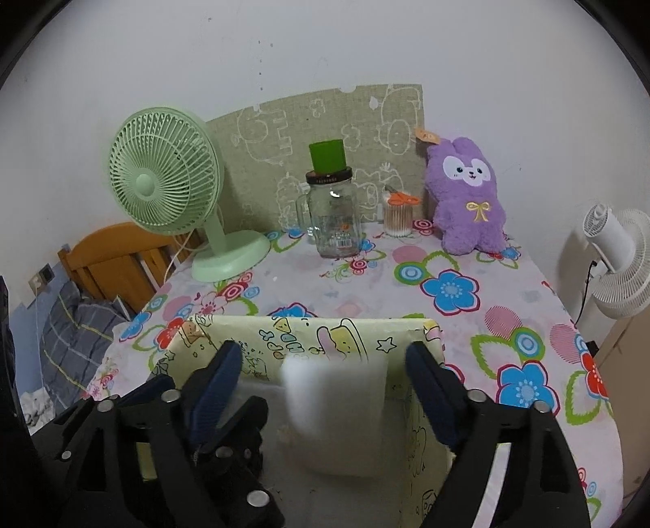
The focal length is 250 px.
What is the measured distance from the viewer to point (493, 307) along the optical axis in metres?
0.26

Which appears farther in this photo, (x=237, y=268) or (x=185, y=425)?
(x=237, y=268)

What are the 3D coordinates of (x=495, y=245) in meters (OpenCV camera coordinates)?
(0.278, -0.052, 0.334)

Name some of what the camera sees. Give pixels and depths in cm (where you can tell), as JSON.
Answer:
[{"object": "flower-print tablecloth", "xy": [466, 300], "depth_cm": 27.7}, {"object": "box", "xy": [308, 329], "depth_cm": 16.6}, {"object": "white folded cloth", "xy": [336, 410]}]

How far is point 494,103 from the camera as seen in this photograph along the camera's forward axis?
31.0 centimetres

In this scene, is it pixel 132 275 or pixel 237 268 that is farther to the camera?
pixel 132 275

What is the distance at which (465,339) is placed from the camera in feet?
0.77

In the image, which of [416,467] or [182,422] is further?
[416,467]

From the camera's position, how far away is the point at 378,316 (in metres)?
0.29

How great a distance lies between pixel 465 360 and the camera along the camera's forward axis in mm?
213

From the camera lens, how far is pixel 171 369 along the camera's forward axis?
6.11 inches

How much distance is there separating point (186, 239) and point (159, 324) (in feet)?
0.87

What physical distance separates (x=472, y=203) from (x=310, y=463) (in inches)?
15.43

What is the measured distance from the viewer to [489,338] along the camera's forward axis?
22.4 centimetres

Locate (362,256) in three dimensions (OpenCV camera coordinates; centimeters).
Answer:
(6.3, -3.4, 40.0)

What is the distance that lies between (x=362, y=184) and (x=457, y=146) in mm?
203

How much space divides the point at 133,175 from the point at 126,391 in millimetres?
301

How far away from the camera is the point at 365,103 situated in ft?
1.21
